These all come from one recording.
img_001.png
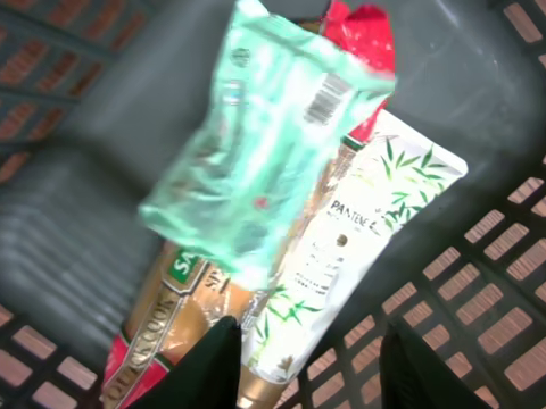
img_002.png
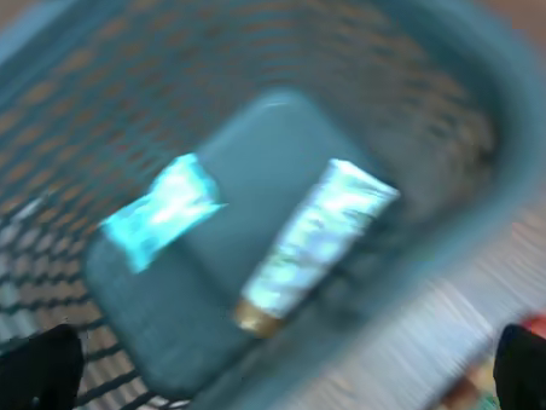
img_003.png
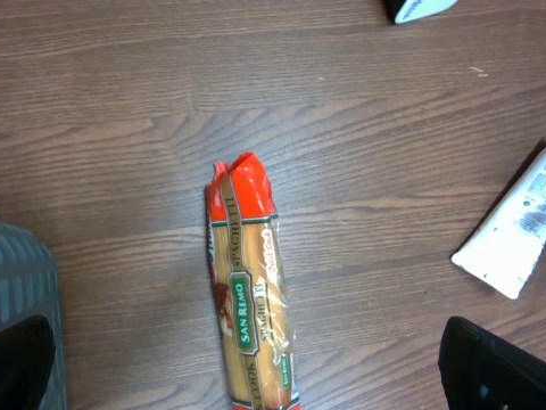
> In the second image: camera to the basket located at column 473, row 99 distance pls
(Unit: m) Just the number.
0.232
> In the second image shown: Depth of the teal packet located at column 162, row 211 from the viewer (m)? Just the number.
0.463
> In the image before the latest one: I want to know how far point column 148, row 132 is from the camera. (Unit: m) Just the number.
0.413
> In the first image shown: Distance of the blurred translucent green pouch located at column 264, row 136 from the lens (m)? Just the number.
0.166
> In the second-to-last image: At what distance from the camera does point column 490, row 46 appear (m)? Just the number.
0.202
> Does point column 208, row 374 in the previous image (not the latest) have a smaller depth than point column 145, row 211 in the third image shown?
nope
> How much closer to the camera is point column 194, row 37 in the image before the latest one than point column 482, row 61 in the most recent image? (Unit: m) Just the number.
0.130
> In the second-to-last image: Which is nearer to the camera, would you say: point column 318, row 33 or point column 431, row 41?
point column 431, row 41
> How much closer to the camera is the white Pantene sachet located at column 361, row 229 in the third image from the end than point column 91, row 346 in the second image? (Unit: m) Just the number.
0.208
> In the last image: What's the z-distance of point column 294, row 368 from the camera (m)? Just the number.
0.371
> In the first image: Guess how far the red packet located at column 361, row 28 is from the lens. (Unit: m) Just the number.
0.160
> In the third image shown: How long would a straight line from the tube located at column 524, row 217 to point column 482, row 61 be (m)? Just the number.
0.200
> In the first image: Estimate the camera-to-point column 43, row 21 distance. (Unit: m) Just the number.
0.157
